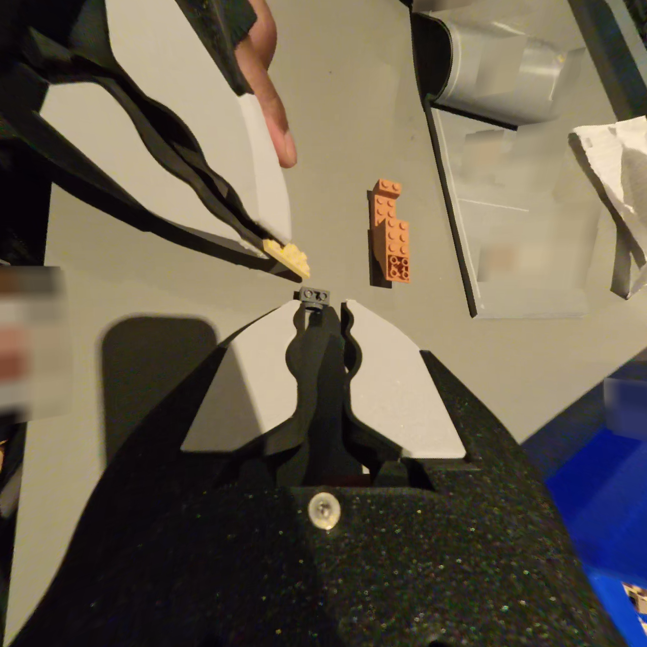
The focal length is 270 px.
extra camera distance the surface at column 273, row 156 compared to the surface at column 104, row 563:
62 mm
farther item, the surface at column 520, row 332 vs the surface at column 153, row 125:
the surface at column 520, row 332
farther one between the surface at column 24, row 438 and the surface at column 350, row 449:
the surface at column 24, row 438
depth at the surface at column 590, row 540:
125 mm
